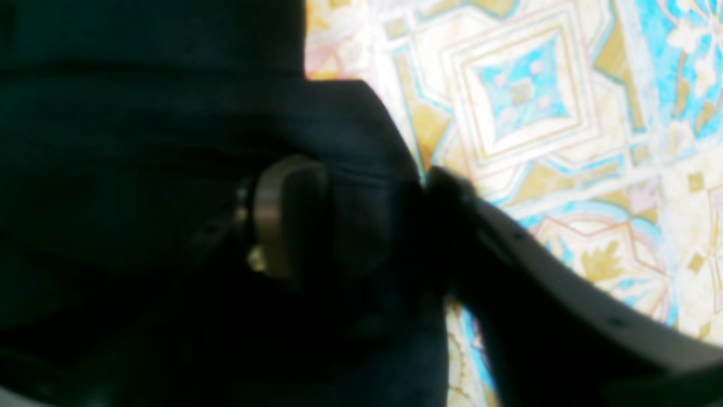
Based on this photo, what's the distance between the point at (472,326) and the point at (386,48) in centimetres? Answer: around 11 cm
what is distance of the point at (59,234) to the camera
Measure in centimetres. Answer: around 11 cm
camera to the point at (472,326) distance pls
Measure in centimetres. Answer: around 11 cm
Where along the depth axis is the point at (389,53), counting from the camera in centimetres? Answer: around 11 cm
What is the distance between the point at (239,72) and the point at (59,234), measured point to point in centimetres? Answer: around 9 cm
